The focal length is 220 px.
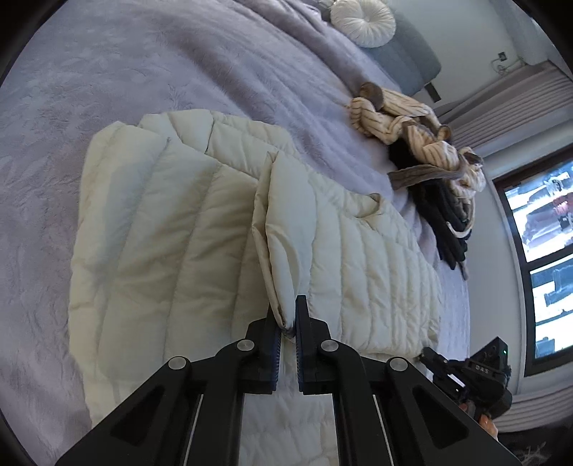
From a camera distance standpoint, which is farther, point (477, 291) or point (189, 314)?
point (477, 291)

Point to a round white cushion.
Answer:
(362, 21)

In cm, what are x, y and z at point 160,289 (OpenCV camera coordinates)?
(-7.6, 2.7, 11.3)

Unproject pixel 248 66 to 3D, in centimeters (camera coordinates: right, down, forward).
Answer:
(-6.2, -26.9, 25.2)

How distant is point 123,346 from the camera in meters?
0.088

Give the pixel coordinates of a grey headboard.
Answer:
[411, 60]

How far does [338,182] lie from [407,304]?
0.615 feet

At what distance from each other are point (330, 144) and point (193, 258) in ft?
0.943

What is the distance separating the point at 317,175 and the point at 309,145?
0.070m

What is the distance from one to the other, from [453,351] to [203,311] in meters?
0.654

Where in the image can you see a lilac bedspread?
(107,89)

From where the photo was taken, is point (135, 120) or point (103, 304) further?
point (135, 120)

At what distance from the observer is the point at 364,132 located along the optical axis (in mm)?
442

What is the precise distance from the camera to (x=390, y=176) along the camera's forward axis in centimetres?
42.6

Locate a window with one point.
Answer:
(540,251)

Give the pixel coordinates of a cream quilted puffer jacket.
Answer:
(172, 229)

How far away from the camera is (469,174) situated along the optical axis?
45.1 cm

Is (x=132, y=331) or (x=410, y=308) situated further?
(x=410, y=308)

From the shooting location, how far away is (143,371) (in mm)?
90

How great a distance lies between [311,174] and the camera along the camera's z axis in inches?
9.26

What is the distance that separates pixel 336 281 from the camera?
18.1cm

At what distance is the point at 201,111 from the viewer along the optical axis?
0.538 feet
